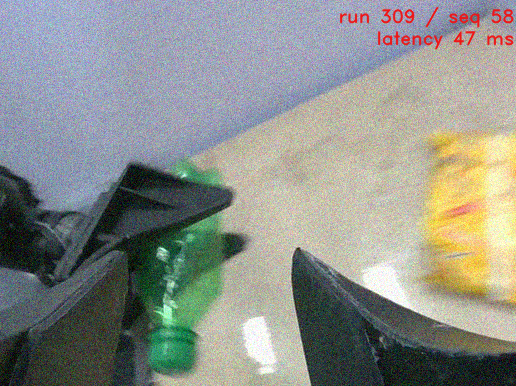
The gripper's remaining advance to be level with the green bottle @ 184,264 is 0.065 meters.
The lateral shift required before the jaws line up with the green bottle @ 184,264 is 0.018 meters to the left.
